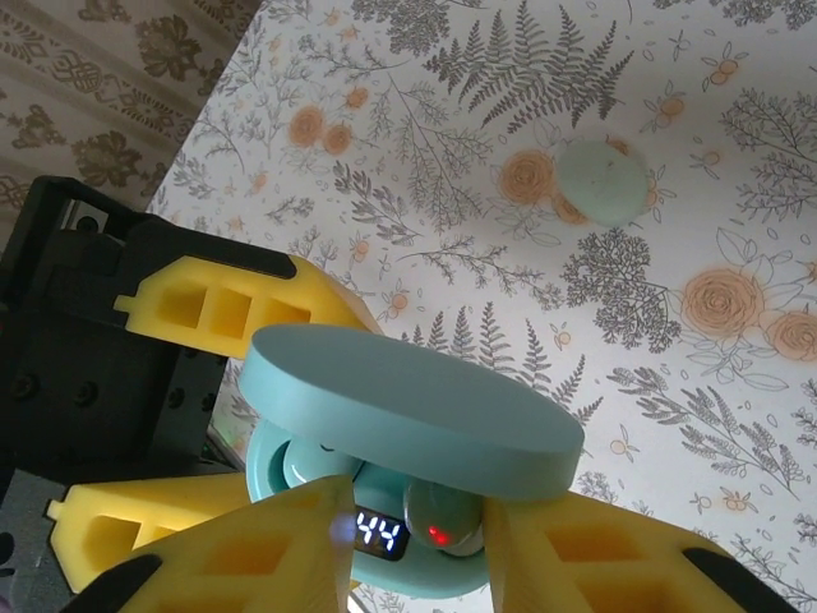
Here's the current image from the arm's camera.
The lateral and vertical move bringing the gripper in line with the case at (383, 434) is 0.5 centimetres left and 2.7 centimetres up.
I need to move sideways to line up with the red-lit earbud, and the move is 0.4 centimetres right.
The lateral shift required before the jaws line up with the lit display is 0.7 centimetres left.
